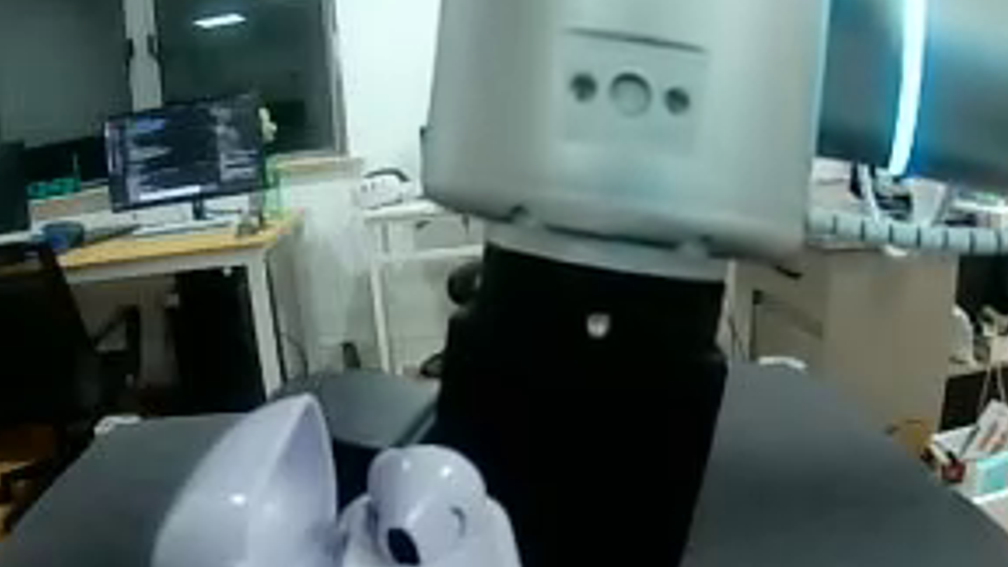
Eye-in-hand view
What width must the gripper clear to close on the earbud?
Approximately 0.6 inches
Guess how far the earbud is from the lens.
Approximately 3.8 inches
